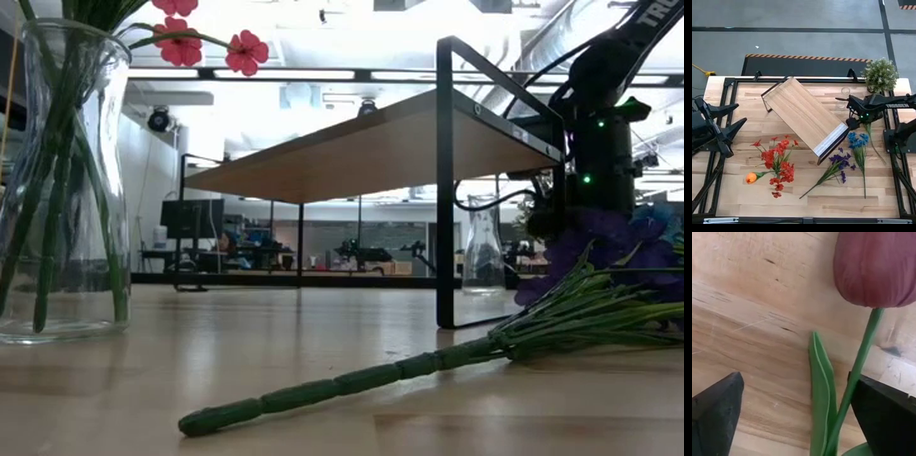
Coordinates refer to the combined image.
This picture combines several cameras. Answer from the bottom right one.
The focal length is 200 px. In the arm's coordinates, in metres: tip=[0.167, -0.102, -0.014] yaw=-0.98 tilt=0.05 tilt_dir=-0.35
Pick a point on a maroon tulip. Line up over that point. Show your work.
Maroon tulip: at (887, 266)
Going straight down, the gripper lands at: (797, 374)
Offset right in the picture ≈ 0.028 m
Offset up in the picture ≈ 0.057 m
Picture right, in the arm's axes = (cos(yaw), sin(yaw)) = (cos(-0.98), sin(-0.98)) = (0.557, -0.830)
Picture up, in the arm's axes = (-sin(yaw), cos(yaw)) = (0.830, 0.557)
Move = offset right × picture right + offset up × picture up = 0.028 × (0.557, -0.830) + 0.057 × (0.830, 0.557) = (0.063, 0.009) m
New position = tip + move = (0.167, -0.102) + (0.063, 0.009) = (0.230, -0.093) m
Distance to move = √(0.063² + 0.009²) = 0.064 m
Lined up already (within 0.02 m)? 0.064 ≥ 0.02, so no
